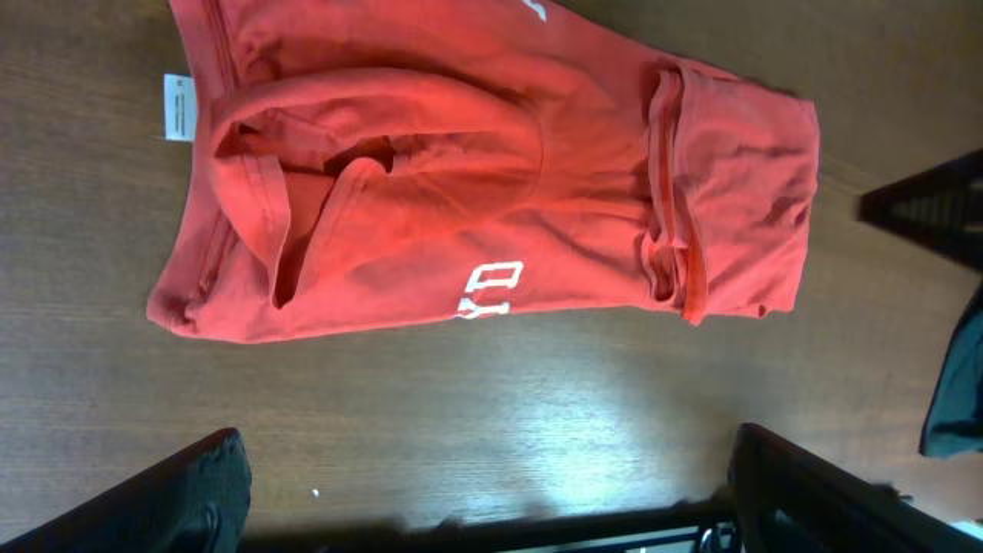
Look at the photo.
Question: Looking at the image, how far left or right of the fingertips is the red fabric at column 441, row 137?
Answer: Estimate: 3.0 centimetres left.

Question: Please tell me if, in the camera image, the end effector must shift up or down to be aimed at the red fabric.
Answer: Up, as the camera sees it.

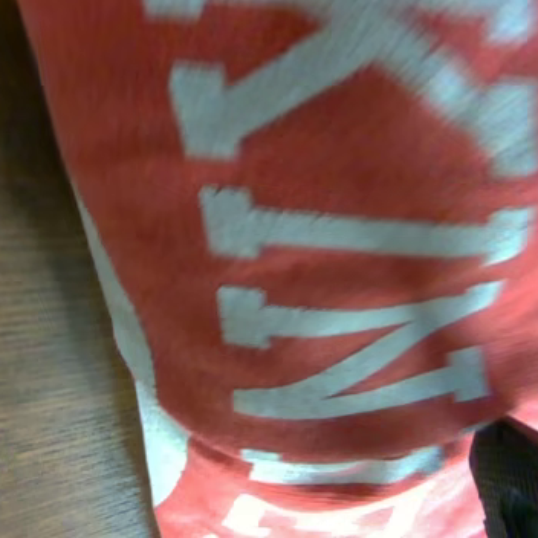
Question: Looking at the image, how far left or right of the fingertips is the T-shirt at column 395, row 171?
Answer: Estimate: 2.0 centimetres right.

Question: Please tell me if, in the camera image, the end effector must shift up or down to be aimed at the T-shirt.
Answer: Up, as the camera sees it.

